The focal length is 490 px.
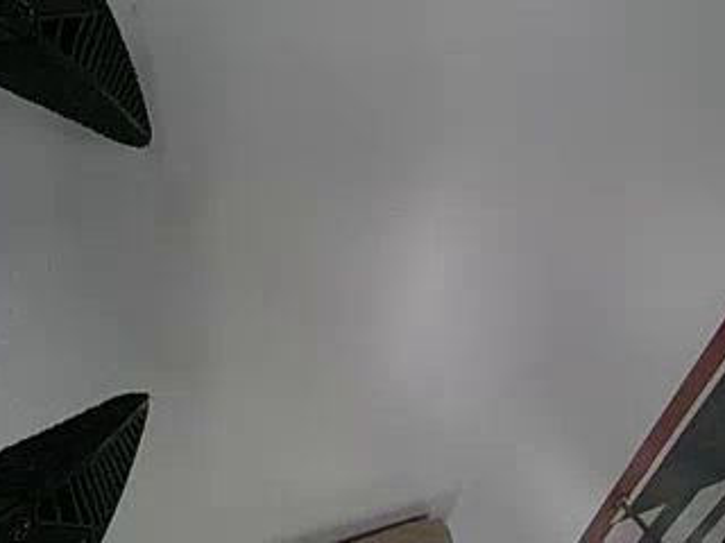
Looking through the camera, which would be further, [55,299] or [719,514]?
[719,514]

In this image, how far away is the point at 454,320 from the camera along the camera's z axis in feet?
1.009

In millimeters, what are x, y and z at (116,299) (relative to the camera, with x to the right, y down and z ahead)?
(-106, 12, 208)

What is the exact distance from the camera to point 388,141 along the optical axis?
8.78 inches

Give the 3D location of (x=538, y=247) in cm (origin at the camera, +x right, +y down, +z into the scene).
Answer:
(10.7, -1.5, 30.5)

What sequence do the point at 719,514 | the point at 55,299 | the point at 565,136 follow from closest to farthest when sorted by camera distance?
the point at 55,299
the point at 565,136
the point at 719,514

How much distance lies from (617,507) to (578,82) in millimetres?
3731

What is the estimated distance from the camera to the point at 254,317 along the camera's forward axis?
0.243 m

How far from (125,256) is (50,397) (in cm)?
8.0

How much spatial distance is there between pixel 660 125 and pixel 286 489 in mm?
327

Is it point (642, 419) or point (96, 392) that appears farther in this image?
point (642, 419)

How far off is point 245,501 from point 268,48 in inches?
10.72

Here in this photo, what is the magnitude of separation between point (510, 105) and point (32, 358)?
0.814 ft

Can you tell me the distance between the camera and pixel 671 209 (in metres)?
0.341

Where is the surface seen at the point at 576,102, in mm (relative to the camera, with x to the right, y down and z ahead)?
(111, -88, 258)

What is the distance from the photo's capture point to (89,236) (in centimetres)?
18.9

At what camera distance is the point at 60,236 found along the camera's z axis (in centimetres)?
18.5

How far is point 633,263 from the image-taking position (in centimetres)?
35.7

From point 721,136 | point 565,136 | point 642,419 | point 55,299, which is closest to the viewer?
point 55,299

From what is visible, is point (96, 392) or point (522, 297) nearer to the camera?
point (96, 392)

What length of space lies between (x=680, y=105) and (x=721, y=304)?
0.244 meters

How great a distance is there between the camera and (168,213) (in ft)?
0.649

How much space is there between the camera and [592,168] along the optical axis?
289mm
